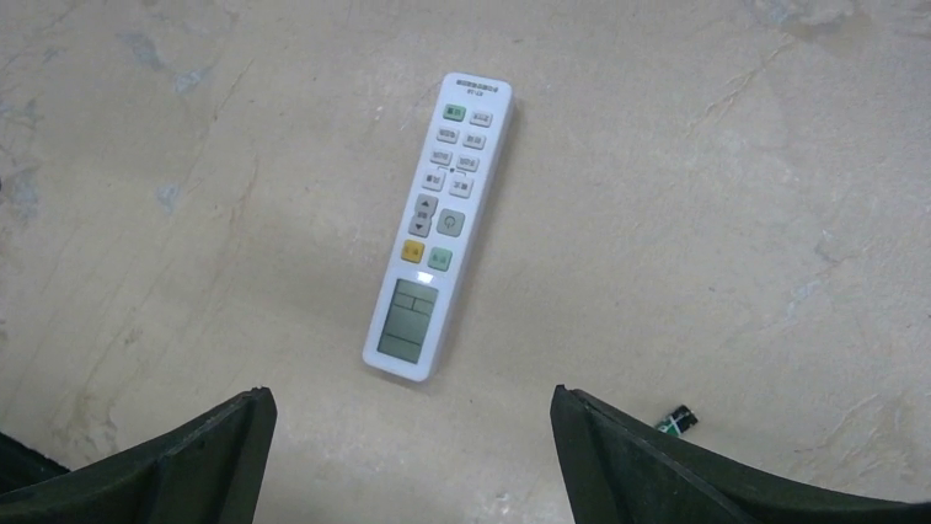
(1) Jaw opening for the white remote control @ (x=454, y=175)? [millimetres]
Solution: around 37 millimetres
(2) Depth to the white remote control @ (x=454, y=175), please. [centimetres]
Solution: around 25.5 centimetres
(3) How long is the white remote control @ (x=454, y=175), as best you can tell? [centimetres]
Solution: around 14.8 centimetres
